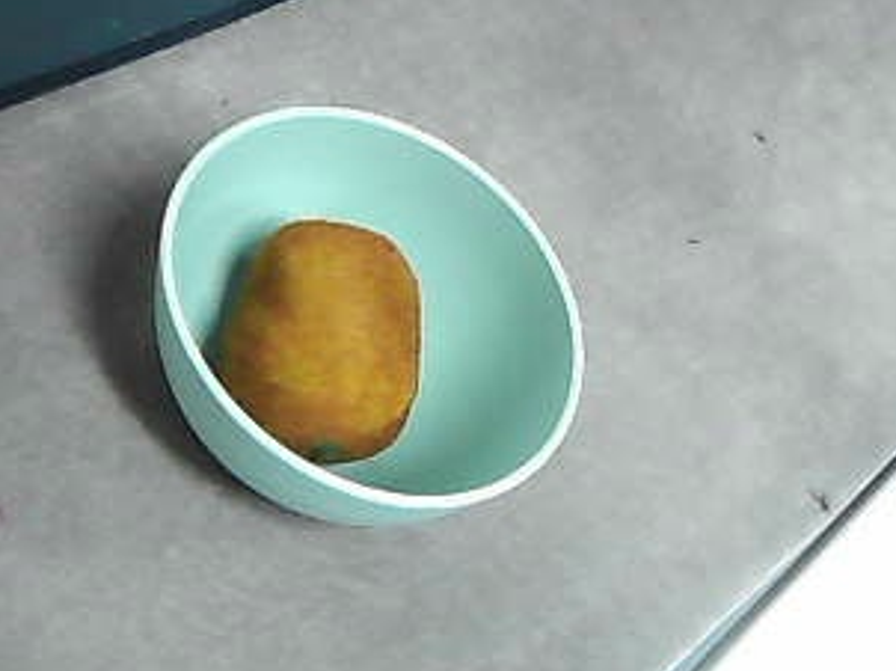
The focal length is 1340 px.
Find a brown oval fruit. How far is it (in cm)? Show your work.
Position in the image: (318, 357)
Opposite edges: (235, 300), (416, 375)
Size in pixels = sqrt((416 - 235)^2 + (375 - 300)^2) = 196 px
Actual size: about 5.2 cm
Distance from the camera = focal length * actual size / size in pixels = 1340 * 5.2 / 196 = 35.6 cm
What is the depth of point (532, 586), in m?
0.402
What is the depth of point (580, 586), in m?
0.410
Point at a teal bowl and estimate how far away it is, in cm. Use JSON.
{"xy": [502, 351], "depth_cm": 39.0}
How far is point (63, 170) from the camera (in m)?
0.391
